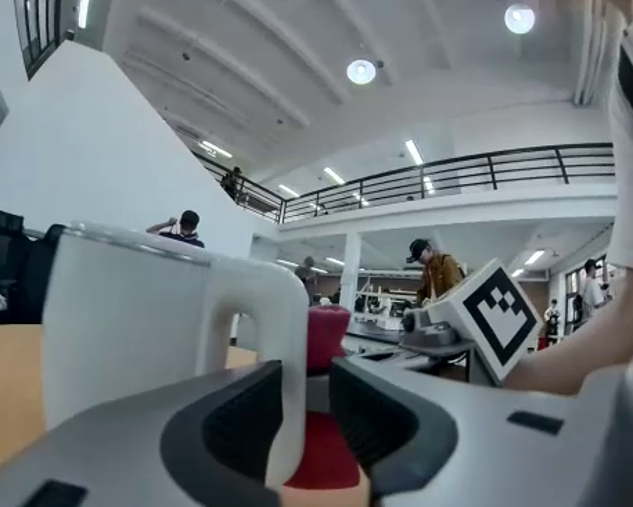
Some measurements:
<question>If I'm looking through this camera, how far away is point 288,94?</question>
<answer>It's roughly 5.09 m from the lens.</answer>
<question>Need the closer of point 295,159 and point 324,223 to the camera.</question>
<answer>Closer: point 324,223</answer>
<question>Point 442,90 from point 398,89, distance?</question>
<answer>approx 1.10 m</answer>
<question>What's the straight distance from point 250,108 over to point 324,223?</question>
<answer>That's roughly 4.33 m.</answer>
